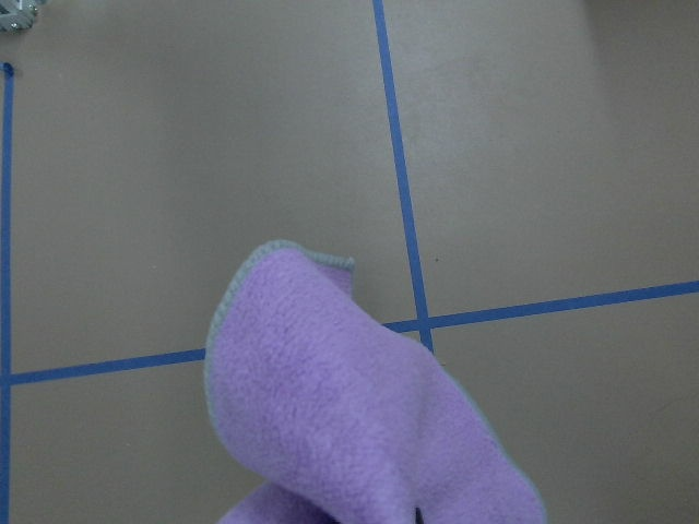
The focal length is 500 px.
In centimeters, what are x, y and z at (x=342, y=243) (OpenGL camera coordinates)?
(-0.8, 1.6, -47.8)

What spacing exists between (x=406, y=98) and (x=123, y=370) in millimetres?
376

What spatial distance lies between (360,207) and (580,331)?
0.746 ft

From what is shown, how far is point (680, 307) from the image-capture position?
44.6 cm

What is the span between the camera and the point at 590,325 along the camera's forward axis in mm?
448

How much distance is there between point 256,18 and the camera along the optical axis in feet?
1.75

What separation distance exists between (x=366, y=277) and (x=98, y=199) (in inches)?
11.01

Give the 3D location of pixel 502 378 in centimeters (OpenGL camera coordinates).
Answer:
(13.4, -10.4, -44.4)

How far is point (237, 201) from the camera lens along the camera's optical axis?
49.5 centimetres

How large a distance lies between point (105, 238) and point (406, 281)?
0.30m

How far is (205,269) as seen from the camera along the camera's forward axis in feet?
1.58

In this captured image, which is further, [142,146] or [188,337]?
[142,146]

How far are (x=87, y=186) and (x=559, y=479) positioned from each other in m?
0.52

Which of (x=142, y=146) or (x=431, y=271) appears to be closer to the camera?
(x=431, y=271)

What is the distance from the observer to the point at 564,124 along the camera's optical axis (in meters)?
0.49

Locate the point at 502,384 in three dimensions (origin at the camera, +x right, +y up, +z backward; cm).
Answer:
(13.3, -10.9, -44.3)

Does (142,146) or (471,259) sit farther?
(142,146)

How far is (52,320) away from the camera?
1.586 ft

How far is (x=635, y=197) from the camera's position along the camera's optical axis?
0.47 m

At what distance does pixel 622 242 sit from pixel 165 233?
1.409 ft

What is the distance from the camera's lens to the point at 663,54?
0.49 m
